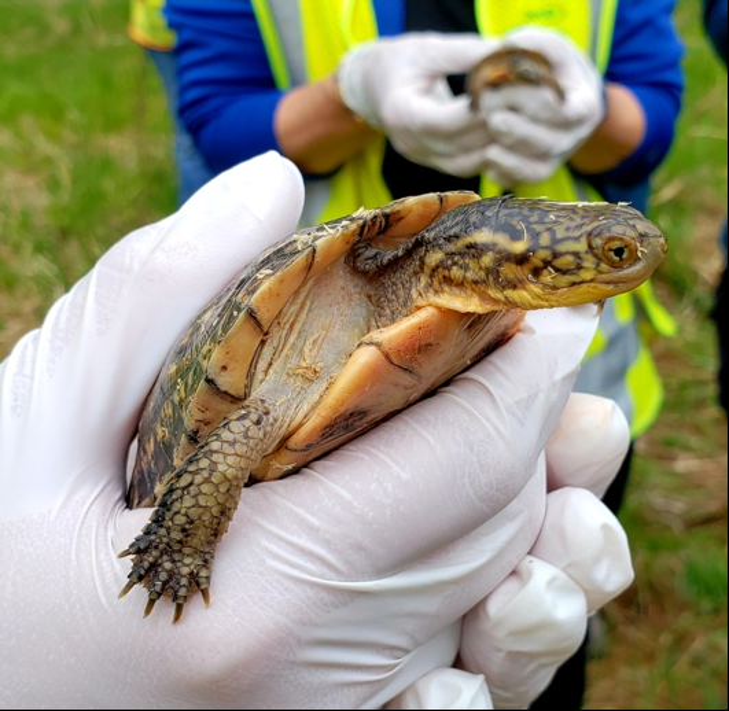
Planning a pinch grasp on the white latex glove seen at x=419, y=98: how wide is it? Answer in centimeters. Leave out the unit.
10.3
